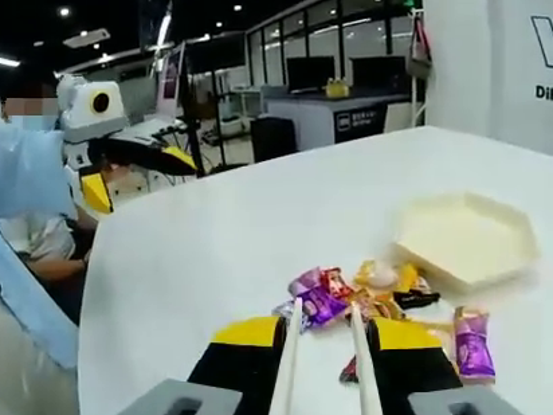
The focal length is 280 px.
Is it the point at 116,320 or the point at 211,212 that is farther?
the point at 211,212

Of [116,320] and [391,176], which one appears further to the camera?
[391,176]

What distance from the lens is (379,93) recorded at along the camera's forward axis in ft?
7.74

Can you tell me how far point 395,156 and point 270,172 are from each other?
0.33 meters

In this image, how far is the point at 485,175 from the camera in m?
0.51

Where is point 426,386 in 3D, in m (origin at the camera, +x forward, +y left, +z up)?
(0.059, -0.038, -0.050)

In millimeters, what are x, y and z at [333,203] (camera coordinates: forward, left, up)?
(493, -100, 7)

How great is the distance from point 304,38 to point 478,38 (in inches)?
141.60

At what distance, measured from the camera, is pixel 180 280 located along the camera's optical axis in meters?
0.35

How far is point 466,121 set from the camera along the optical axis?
6.487ft

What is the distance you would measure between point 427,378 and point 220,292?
0.942 ft

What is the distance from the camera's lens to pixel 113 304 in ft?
1.03

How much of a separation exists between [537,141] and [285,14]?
495.7cm

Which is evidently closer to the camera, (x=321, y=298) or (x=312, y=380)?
(x=312, y=380)

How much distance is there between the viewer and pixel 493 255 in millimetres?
280

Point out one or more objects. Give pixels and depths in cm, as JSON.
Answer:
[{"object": "container", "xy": [467, 238], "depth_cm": 32.3}, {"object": "snacks", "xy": [376, 281], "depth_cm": 28.1}, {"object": "purple packet", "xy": [473, 344], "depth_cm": 17.7}]

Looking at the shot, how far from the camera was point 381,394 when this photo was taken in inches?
2.42

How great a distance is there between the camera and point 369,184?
543 millimetres
